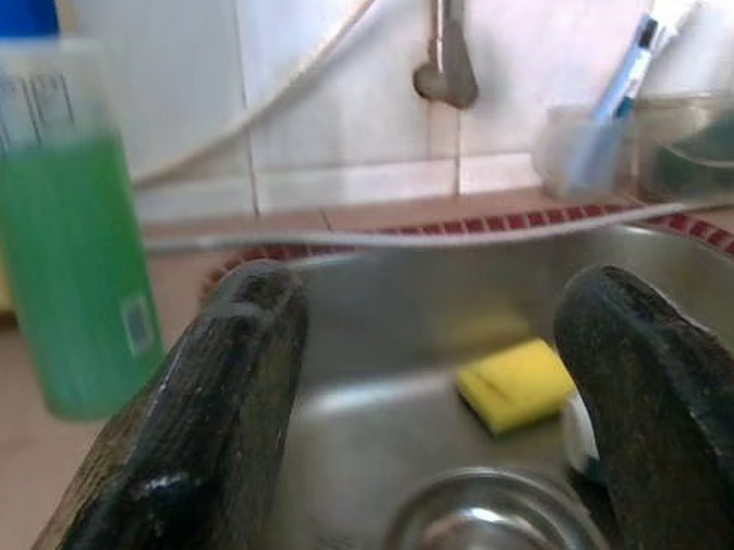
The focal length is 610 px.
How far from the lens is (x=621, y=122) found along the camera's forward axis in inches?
19.91

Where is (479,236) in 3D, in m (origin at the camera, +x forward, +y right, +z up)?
(0.482, 0.090, 0.032)

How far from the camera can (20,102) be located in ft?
0.733

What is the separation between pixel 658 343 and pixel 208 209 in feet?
1.551

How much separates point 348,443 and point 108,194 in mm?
302

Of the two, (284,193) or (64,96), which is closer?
(64,96)

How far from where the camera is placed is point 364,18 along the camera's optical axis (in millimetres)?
476

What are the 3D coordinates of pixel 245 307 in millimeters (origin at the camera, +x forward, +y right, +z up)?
(82, -16, -4)

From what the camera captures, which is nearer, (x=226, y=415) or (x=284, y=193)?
(x=226, y=415)

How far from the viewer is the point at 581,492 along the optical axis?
1.428 ft

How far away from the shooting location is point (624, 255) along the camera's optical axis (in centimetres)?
51.5

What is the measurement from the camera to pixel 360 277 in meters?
0.478

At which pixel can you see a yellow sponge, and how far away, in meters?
(512,382), 0.507 meters

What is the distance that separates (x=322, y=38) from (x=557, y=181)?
9.41 inches

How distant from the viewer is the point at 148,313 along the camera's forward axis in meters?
0.292

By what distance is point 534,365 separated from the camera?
0.522 m

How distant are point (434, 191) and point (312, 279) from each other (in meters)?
0.160

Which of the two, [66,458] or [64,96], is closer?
[64,96]
